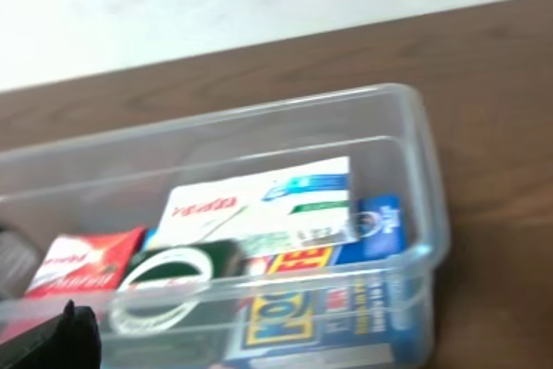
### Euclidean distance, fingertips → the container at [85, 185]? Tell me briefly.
Roughly 28.2 cm.

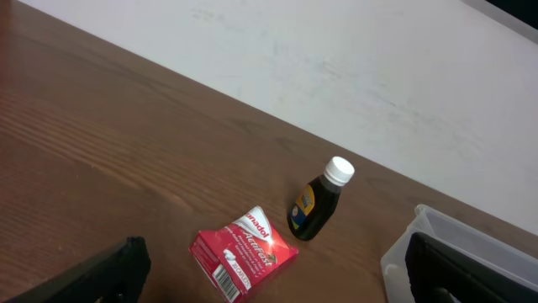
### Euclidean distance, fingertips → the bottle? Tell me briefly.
Roughly 23.5 cm.

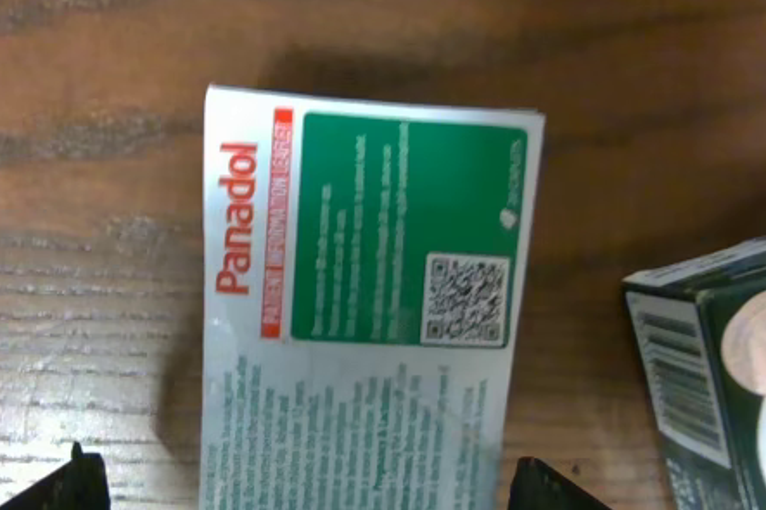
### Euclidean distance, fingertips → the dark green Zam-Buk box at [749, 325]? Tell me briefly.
Roughly 7.7 cm.

